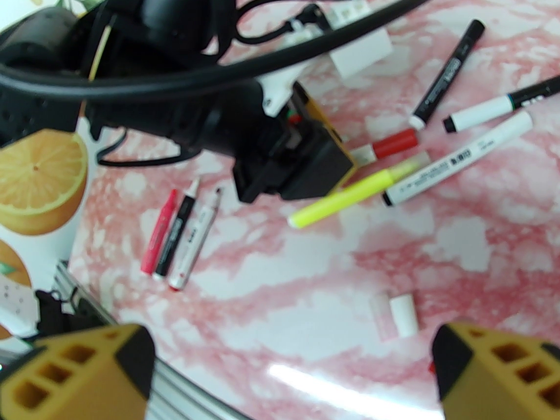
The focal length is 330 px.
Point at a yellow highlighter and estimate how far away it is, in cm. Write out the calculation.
Position in the image: (383, 179)
Edge pixels: (289, 224), (429, 158)
Apparent span = √((429 − 289)² + (224 − 158)²) = 155 px
Real span ≈ 13.2 cm
Depth = focal length × real span / apparent span = 330 × 13.2 / 155 = 28.1 cm
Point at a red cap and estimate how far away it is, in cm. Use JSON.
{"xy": [405, 139], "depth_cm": 25.5}
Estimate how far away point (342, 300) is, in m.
0.252
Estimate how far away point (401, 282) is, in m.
0.232
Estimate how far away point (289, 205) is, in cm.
31.2
